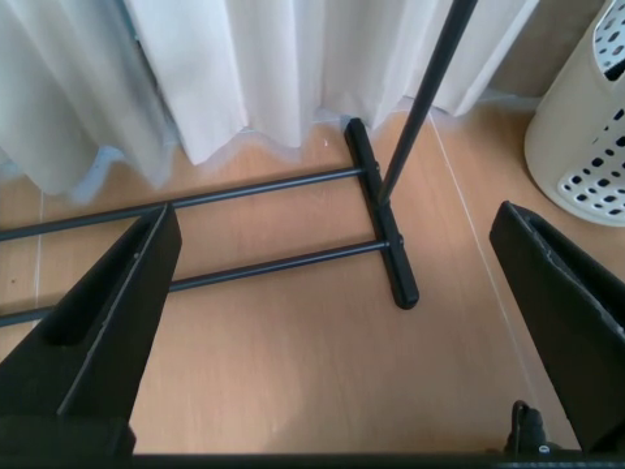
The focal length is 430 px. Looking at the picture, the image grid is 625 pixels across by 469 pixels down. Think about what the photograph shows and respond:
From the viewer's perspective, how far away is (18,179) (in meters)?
0.847

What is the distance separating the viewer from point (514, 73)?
90.1cm

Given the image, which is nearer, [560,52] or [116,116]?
[116,116]

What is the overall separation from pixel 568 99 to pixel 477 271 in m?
0.339

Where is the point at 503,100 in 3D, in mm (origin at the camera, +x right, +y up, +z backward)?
(432, 303, -970)

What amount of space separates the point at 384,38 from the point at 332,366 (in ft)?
1.804

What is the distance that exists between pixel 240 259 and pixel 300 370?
23.0 centimetres

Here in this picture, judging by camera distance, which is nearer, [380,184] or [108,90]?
[108,90]

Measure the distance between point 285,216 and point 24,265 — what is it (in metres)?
0.494

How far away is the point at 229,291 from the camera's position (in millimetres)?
783

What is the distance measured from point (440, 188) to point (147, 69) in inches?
23.23

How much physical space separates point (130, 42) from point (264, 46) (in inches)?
7.50

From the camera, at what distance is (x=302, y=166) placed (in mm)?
897

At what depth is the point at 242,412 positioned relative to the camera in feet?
2.313

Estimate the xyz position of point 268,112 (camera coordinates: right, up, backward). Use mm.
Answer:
(-81, 228, -799)

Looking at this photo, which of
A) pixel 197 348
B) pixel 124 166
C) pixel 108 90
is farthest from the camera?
pixel 124 166

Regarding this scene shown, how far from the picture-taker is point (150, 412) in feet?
2.294

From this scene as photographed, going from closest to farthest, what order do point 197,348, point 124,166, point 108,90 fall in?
point 108,90
point 197,348
point 124,166

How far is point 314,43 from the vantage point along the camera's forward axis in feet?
2.291

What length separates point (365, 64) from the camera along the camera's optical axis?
751mm

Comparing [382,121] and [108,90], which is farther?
[382,121]

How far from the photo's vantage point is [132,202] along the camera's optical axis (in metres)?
0.843

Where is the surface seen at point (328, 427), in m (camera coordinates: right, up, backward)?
(0.027, -0.317, -0.702)
